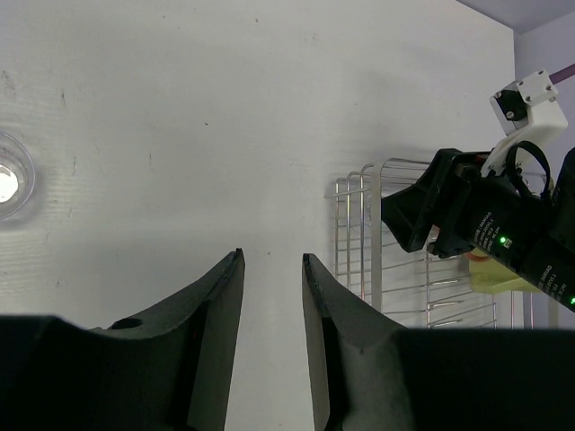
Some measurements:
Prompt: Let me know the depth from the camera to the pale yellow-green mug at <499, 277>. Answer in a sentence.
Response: The distance from the camera to the pale yellow-green mug at <499, 277> is 53.2 centimetres.

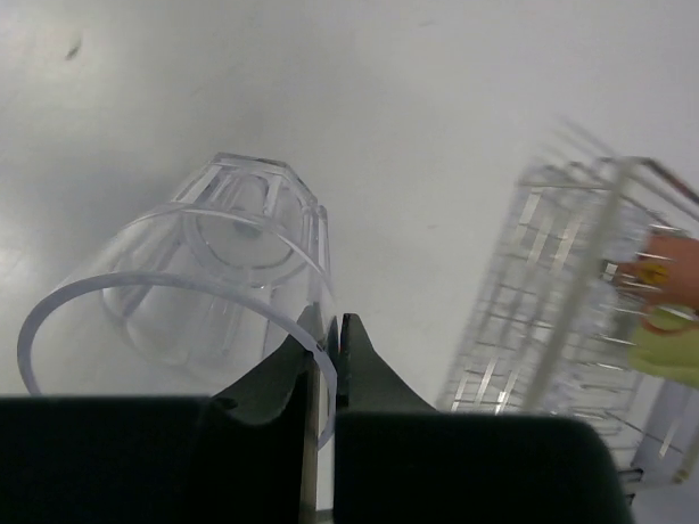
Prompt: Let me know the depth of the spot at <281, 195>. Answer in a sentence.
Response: The distance from the camera to the spot at <281, 195> is 30.4 centimetres.

